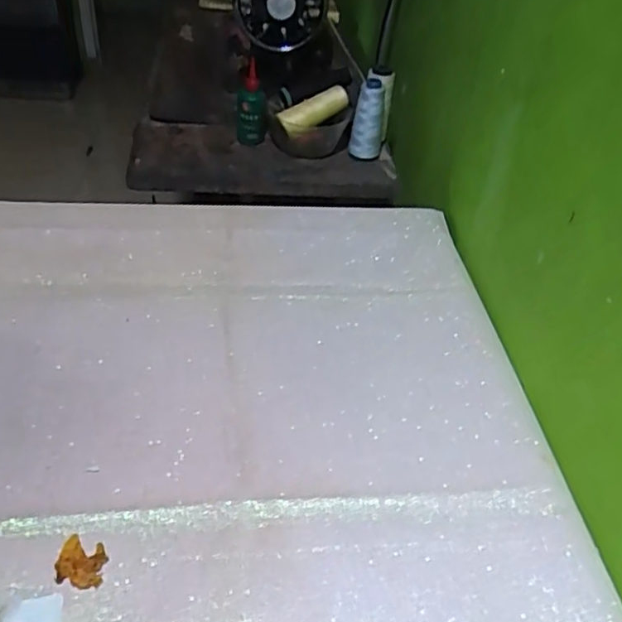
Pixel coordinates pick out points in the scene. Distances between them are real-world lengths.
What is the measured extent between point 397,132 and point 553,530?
0.73 meters

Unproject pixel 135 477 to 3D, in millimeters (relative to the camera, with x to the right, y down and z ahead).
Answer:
(-142, 135, 500)

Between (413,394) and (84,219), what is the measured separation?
17.55 inches

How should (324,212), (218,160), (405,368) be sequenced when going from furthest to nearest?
1. (218,160)
2. (324,212)
3. (405,368)

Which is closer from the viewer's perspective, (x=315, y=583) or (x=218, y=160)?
(x=315, y=583)

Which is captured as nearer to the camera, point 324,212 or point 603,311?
point 603,311

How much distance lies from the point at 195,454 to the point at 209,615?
133 mm

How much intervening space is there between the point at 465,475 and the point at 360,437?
3.66 inches

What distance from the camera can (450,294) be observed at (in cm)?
68.6

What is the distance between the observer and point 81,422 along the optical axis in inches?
21.24

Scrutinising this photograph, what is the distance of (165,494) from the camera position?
19.27 inches

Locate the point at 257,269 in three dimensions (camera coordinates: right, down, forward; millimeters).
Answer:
(-62, -47, 710)

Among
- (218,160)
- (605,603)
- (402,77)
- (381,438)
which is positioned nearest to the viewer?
(605,603)

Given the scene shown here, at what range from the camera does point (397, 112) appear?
1022mm

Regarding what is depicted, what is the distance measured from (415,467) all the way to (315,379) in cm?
12.4

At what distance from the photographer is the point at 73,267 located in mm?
712

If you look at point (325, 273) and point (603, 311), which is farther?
point (325, 273)

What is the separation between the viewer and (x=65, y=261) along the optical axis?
2.335ft

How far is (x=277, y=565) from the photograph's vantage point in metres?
0.46

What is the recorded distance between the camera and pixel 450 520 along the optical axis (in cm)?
49.4

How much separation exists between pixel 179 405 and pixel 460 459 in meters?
0.25

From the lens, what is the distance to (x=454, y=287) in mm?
693

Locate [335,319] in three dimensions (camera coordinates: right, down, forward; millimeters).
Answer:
(26, 9, 659)
